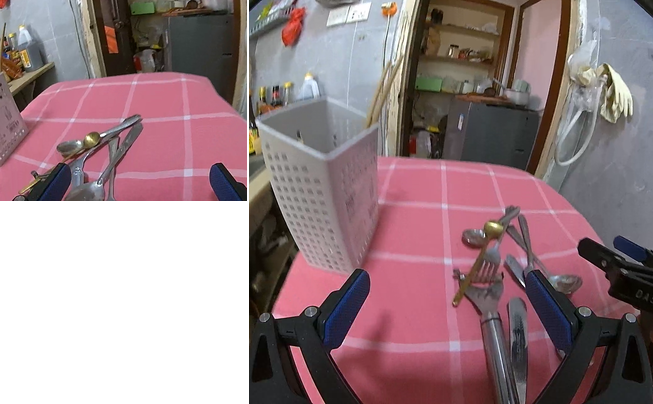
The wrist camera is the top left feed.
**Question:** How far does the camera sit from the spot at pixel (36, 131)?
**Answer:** The spot at pixel (36, 131) sits about 11.8 inches away.

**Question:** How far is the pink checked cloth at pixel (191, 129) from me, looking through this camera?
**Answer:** The depth is 8.4 inches.

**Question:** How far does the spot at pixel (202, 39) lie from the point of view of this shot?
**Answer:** Maybe 36.4 inches.

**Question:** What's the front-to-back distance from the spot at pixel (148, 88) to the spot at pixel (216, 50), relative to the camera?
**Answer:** By about 24.4 inches.

